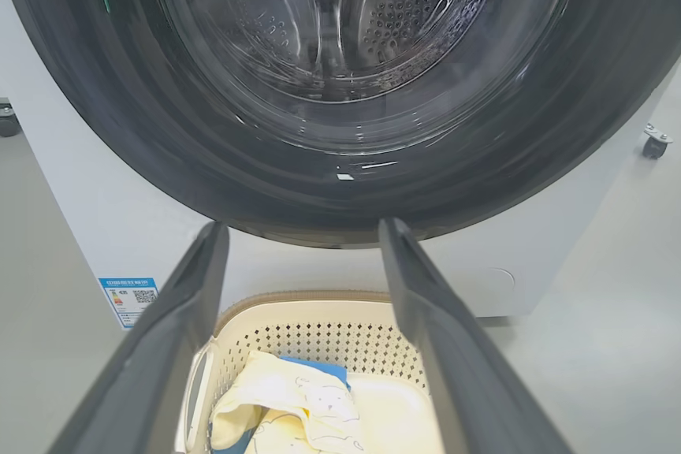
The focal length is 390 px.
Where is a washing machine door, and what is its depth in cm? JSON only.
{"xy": [345, 194], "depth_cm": 36.5}
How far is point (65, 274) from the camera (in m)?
0.654
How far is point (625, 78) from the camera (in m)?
0.289
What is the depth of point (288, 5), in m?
0.331
